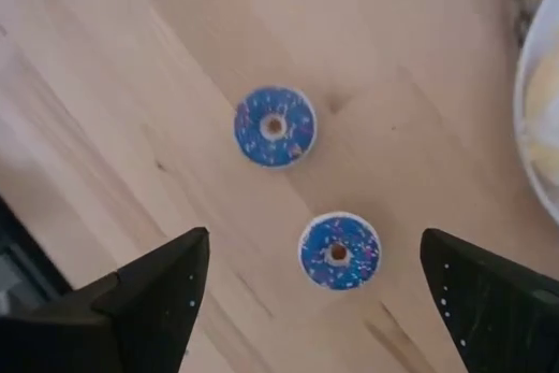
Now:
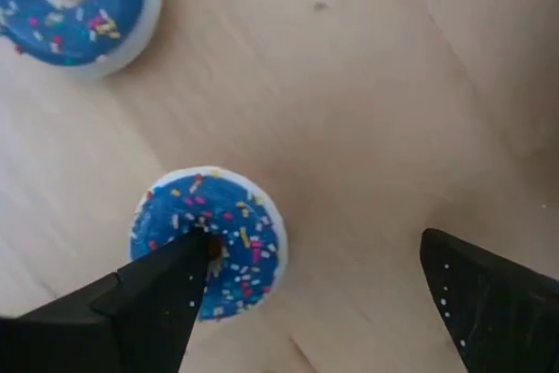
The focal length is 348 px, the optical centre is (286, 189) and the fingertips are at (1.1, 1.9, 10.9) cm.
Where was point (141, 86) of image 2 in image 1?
[300, 171]
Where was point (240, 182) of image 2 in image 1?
[358, 219]
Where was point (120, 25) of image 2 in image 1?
[302, 148]
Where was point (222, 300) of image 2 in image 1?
[351, 278]
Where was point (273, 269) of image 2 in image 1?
[376, 262]
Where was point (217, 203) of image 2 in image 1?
[348, 231]
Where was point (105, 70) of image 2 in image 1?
[289, 167]
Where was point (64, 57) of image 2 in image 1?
[275, 164]
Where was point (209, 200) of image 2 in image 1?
[344, 229]
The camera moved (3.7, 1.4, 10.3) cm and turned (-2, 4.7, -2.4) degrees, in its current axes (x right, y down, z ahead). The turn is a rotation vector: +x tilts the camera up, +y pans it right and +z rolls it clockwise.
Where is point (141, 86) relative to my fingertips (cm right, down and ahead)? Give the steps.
Same point in image 1: (300, 171)
Lens distortion: small
Without the rotation = (300, 171) rotated by (2, -4.7, 2.4) degrees = (272, 159)
Disparity in x = 272 − 141 = 131 px
Pixels from centre = 272 − 286 = -14 px
Depth = (focal length × move right − pixels from centre × move ahead) / disparity = (348 × 3.7 − (-14) × 10.3) / 131 = (1287.6 − (-144.2)) / 131 = 1431.8 / 131 = 10.9 cm
Right of the camera = (x − centre x) × depth / focal length = (141 − 286) × 10.9 / 348 = -4.5 cm
Down from the camera = (y − centre y) × depth / focal length = (86 − 189) × 10.9 / 348 = -3.2 cm
Offset = (right, down, depth) − fingertips = (-4.5, -3.2, 10.9) − (1.1, 1.9, 10.9) = (-5.6, -5.1, 0.0) cm
Between the fingers? no
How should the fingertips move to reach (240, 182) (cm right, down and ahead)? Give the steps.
Same point in image 1: (358, 219)
Lens distortion: small
Without the rotation = (358, 219) rotated by (2, -4.7, 2.4) degrees = (327, 209)
Disparity in x = 327 − 240 = 87 px
Pixels from centre = 327 − 286 = 41 px
Depth = (focal length × move right − pixels from centre × move ahead) / disparity = (348 × 3.7 − 41 × 10.3) / 87 = (1287.6 − 422.3) / 87 = 865.3 / 87 = 9.9 cm
Right of the camera = (x − centre x) × depth / focal length = (240 − 286) × 9.9 / 348 = -1.3 cm
Down from the camera = (y − centre y) × depth / focal length = (182 − 189) × 9.9 / 348 = -0.2 cm
Offset = (right, down, depth) − fingertips = (-1.3, -0.2, 9.9) − (1.1, 1.9, 10.9) = (-2.4, -2.1, -1.0) cm
Between the fingers? no
